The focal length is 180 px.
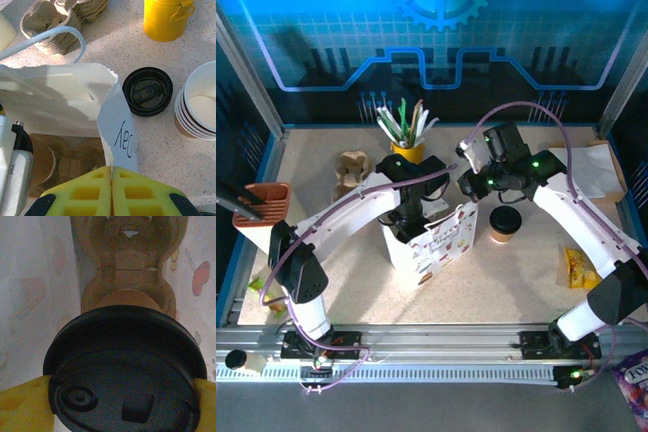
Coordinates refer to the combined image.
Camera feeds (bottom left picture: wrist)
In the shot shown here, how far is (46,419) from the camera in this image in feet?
0.264

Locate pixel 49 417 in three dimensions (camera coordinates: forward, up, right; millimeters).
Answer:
(84, -44, -27)

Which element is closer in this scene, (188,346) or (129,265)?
(188,346)

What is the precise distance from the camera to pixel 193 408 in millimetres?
71

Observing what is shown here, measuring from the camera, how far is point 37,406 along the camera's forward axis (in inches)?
2.84

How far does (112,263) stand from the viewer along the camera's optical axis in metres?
0.187

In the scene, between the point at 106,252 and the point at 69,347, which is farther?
the point at 106,252

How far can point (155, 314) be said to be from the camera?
7.6 centimetres

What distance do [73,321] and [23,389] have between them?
0.121ft

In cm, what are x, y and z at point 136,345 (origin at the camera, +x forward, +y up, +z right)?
(6.7, -0.8, 1.1)

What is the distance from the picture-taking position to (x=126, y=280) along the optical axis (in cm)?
19.2

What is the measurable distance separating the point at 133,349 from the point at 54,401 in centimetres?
4.9

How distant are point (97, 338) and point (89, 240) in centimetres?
13.6

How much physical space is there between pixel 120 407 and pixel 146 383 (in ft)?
0.065

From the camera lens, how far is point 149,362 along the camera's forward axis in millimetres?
65

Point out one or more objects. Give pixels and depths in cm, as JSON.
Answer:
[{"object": "moulded brown pulp tray", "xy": [130, 247], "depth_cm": 18.1}, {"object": "held coffee cup", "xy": [125, 337], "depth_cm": 7.1}]

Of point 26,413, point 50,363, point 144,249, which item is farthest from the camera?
point 144,249

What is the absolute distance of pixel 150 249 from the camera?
0.183 m
